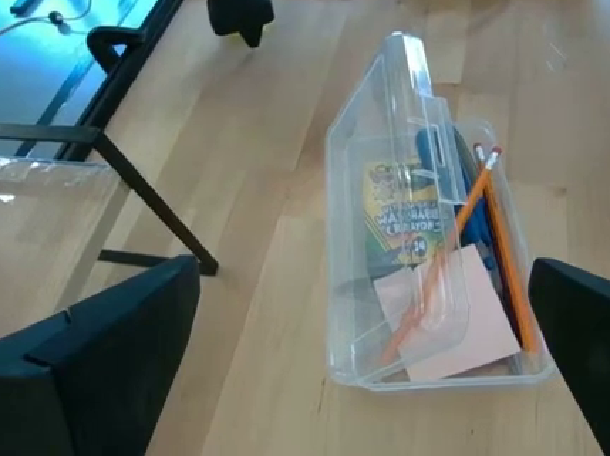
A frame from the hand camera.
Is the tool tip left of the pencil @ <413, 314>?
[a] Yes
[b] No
a

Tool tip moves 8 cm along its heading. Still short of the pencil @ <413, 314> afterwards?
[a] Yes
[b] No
a

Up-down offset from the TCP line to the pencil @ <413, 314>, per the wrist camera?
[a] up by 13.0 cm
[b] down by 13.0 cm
b

